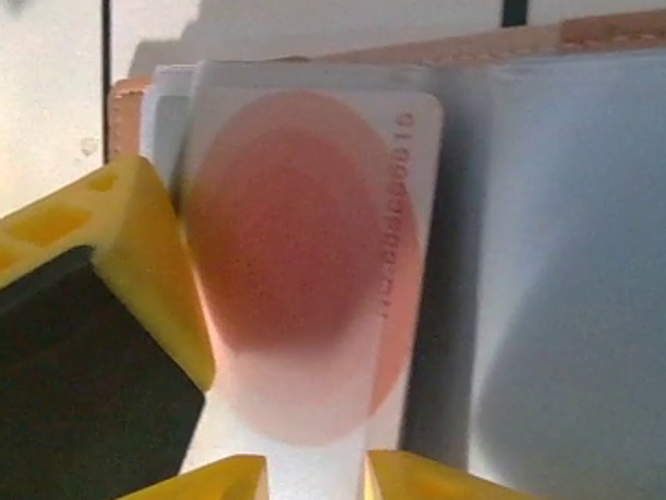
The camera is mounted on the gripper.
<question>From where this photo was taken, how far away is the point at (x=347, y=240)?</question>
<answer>Estimated at 10.4 cm.</answer>
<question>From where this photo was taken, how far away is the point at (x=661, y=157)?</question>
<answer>Estimated at 7.8 cm.</answer>
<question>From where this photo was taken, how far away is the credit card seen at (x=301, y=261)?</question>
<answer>Estimated at 11.0 cm.</answer>
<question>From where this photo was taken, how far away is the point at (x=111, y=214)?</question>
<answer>Estimated at 10.6 cm.</answer>
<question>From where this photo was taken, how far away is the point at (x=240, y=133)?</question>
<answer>Estimated at 11.6 cm.</answer>
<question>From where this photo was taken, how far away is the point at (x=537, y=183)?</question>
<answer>Estimated at 8.8 cm.</answer>
